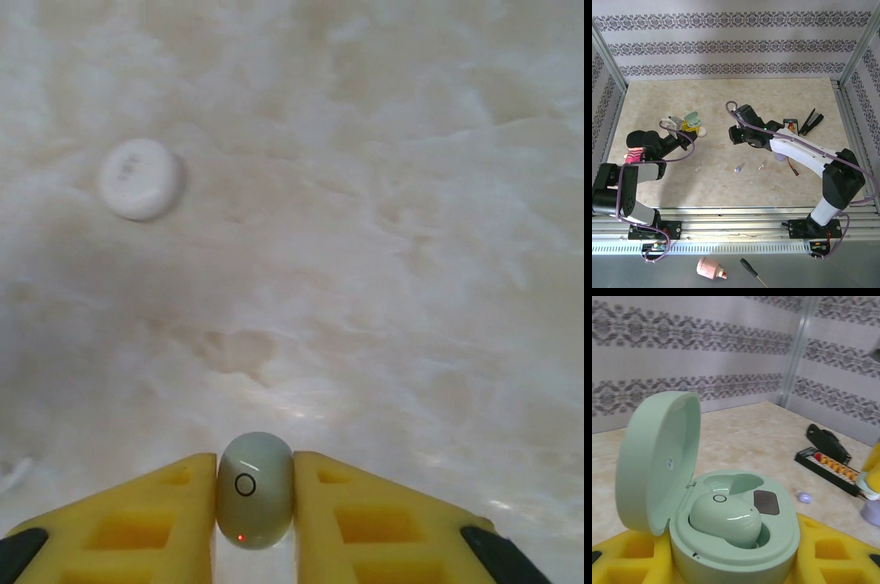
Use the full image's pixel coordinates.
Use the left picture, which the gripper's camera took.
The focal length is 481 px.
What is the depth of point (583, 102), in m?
0.24
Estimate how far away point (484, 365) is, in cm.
22.8
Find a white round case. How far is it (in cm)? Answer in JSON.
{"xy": [142, 180], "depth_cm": 27.4}
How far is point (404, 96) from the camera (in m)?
0.27
